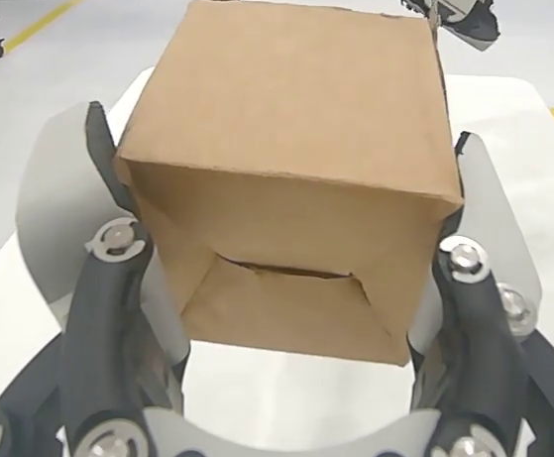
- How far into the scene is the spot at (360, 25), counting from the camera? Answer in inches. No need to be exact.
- 5 inches
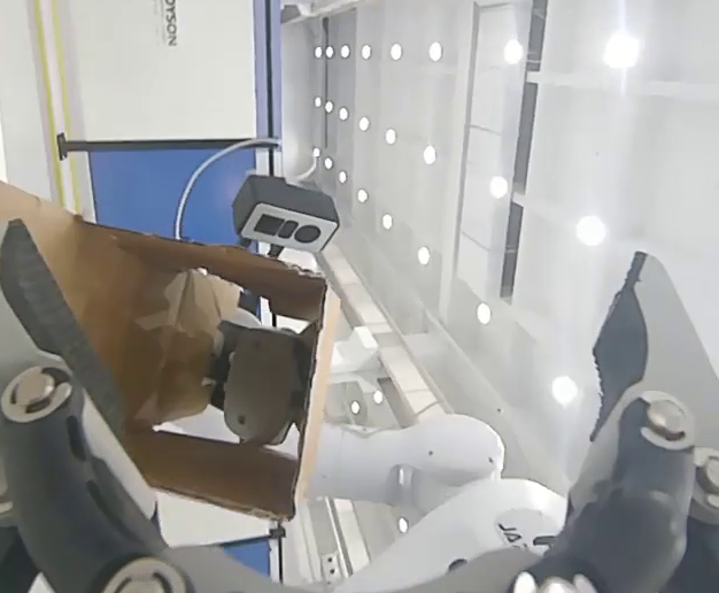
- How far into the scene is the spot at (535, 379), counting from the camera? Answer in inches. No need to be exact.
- 241 inches
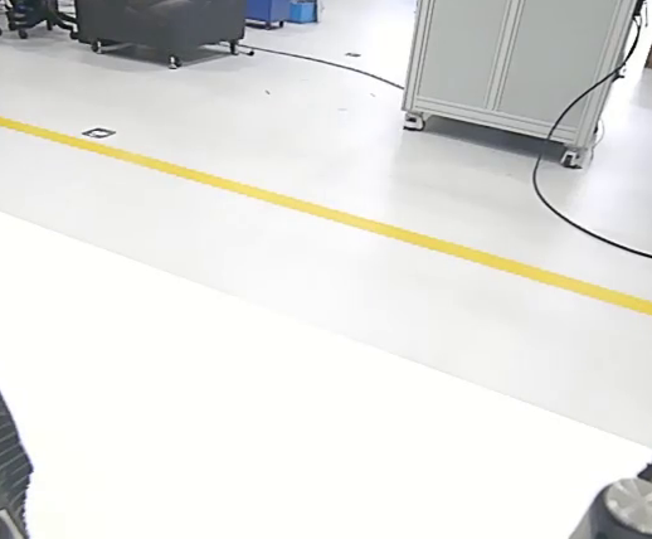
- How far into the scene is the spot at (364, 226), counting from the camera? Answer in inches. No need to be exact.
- 87 inches
